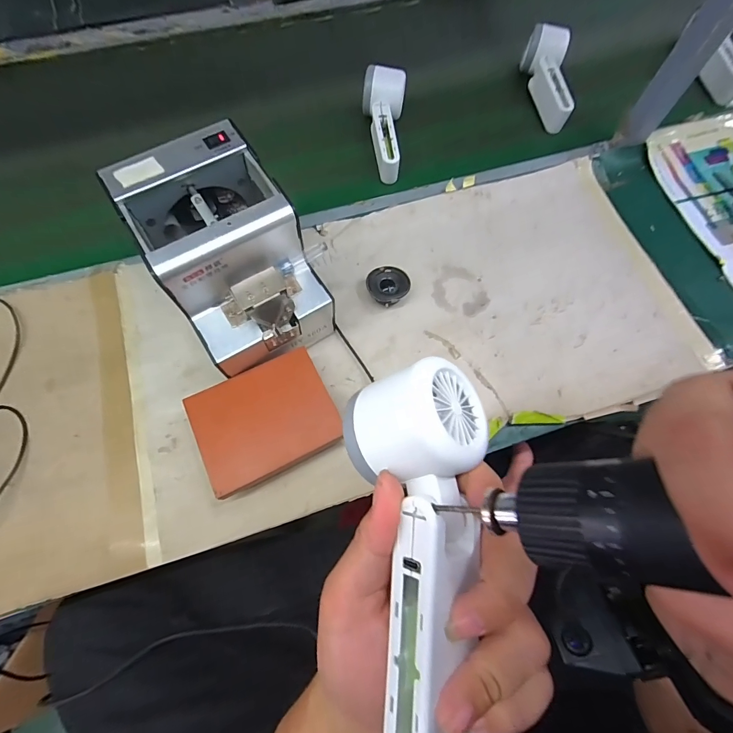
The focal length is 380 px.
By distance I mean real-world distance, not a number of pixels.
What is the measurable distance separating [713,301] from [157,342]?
0.667 metres

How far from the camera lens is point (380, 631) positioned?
166mm

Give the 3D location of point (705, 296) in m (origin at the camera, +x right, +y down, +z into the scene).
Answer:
(0.422, -0.087, 0.472)

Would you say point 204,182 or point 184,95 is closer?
point 204,182

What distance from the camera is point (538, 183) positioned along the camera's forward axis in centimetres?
51.6

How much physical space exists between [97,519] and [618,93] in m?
0.809

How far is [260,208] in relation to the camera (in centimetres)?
31.8

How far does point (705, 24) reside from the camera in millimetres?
418

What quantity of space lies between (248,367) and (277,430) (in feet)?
0.232

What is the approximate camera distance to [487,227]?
499mm

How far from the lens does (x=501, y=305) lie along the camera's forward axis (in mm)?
455

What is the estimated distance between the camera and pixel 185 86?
0.655 m

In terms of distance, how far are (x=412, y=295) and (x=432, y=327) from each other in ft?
0.163

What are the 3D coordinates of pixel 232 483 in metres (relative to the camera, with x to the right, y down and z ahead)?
(-0.121, 0.106, 0.345)

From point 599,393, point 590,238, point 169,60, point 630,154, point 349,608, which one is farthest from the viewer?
point 169,60

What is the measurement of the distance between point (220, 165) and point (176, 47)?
1.605 ft

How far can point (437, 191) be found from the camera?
20.30 inches

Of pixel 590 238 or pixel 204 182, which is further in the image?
pixel 590 238

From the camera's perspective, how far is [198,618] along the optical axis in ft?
1.246

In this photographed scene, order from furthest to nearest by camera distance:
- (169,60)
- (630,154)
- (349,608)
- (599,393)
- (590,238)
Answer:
(169,60), (630,154), (590,238), (599,393), (349,608)

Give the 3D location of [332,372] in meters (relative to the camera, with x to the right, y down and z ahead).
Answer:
(-0.038, 0.007, 0.422)

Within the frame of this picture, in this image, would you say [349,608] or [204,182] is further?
[204,182]

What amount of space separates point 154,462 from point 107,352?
0.142 m
